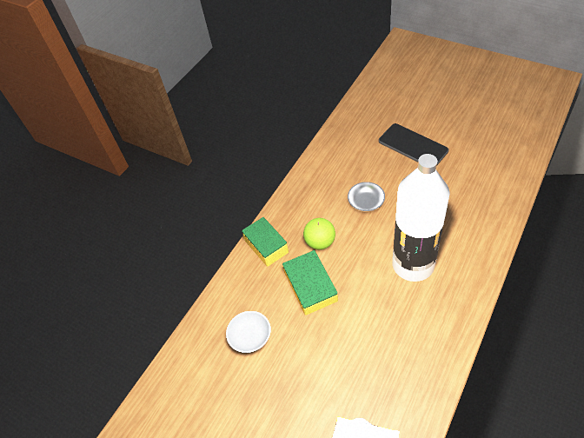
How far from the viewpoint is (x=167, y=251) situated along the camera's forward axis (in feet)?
7.265

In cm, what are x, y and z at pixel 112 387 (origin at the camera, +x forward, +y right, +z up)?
(189.9, -61.6, -57.8)

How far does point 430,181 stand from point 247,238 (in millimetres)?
435

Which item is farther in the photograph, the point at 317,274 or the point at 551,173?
the point at 551,173

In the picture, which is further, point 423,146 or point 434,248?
point 423,146

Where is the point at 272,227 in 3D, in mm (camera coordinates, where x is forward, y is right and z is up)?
(1150, -41, -17)

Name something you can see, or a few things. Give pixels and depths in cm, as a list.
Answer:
- sponge (265, 242): 113.0 cm
- phone (411, 143): 129.4 cm
- bowl (366, 196): 121.8 cm

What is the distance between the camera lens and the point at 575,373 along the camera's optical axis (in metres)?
1.743

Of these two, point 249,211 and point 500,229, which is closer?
point 500,229

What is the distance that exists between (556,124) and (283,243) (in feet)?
2.431

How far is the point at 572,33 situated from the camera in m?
1.327

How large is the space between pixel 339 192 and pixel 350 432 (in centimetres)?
67.3

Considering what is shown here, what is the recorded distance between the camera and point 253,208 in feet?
7.548

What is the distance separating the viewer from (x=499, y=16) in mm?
1394

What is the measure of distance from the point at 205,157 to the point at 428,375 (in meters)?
1.759

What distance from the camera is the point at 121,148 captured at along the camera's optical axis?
2.599 m

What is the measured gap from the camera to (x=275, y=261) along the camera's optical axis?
1.143 metres

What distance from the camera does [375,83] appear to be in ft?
4.750
